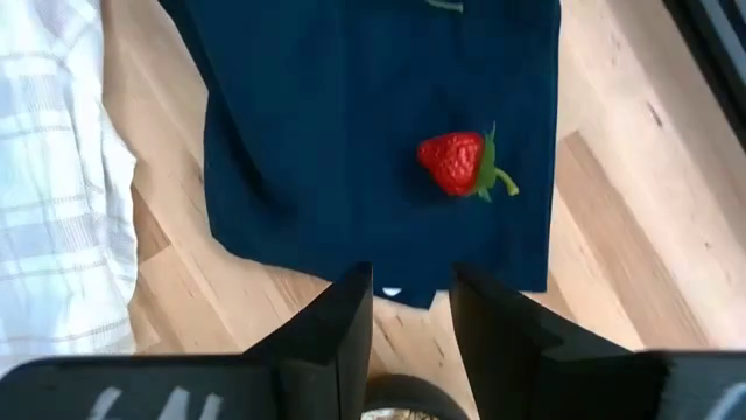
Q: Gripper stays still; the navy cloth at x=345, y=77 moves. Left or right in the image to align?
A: right
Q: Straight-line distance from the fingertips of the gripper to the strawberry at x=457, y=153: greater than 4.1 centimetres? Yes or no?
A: yes
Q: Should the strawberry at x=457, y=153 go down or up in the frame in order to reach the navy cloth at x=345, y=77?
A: up
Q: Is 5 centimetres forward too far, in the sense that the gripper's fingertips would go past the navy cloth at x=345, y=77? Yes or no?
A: no
